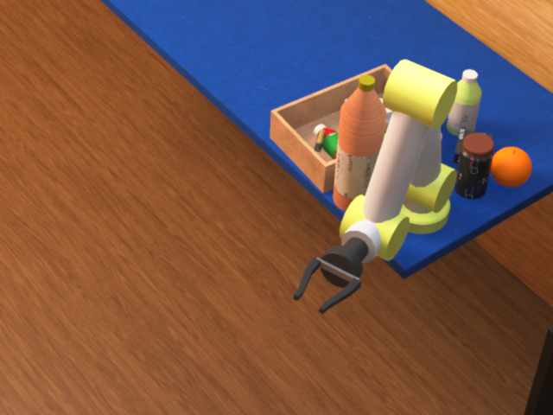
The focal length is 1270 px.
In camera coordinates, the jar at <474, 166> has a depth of 2.5 m.
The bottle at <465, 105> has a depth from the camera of 2.7 m.
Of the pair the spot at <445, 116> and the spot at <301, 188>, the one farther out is the spot at <301, 188>.
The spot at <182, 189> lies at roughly 3.5 m from the camera.
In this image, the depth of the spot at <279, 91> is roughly 2.8 m.
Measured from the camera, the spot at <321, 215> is 3.5 m away.
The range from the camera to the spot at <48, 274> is 3.3 m.
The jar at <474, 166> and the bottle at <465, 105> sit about 0.2 m from each other.
